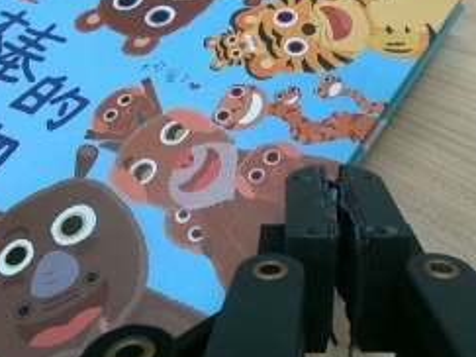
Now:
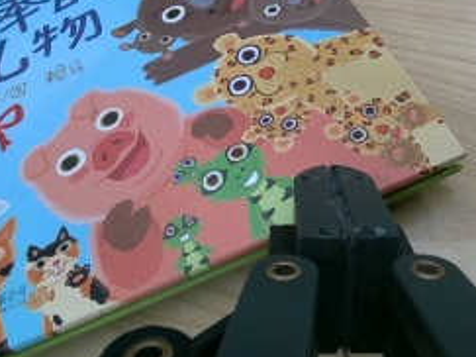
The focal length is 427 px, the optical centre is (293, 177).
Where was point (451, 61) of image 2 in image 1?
out of view
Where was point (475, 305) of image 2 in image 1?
on the gripper
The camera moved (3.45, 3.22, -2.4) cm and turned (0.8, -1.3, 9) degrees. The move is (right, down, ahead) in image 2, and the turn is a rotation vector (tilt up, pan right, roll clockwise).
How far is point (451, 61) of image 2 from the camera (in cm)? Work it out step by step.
In image 1: out of view, so can't triangulate
Estimated depth ≈ 15.1 cm
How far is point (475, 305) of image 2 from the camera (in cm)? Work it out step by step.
In image 1: it moves with the camera, so can't triangulate
Estimated depth ≈ 6.1 cm
